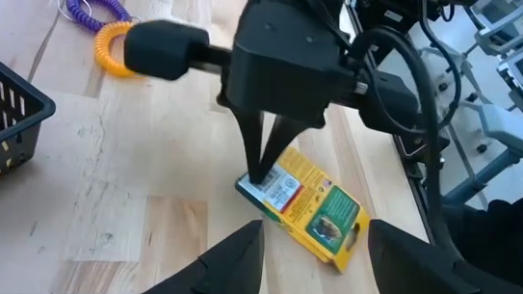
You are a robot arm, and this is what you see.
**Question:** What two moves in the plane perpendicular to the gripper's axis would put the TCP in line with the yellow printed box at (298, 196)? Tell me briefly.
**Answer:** You'd move 0.2 in left and 2.1 in down.

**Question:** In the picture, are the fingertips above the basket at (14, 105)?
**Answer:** No.

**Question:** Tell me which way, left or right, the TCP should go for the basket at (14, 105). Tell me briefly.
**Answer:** Measured against the claw, the basket at (14, 105) lies left.

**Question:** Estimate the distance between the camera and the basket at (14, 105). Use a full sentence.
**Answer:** In this image, the depth of the basket at (14, 105) is roughly 7.0 in.

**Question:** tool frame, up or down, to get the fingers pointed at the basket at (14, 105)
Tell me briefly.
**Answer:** The gripper should go up.

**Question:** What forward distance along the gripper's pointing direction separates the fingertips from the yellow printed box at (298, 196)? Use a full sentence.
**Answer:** In the gripper's forward direction, the gap from the tips to the yellow printed box measures 6.0 in.

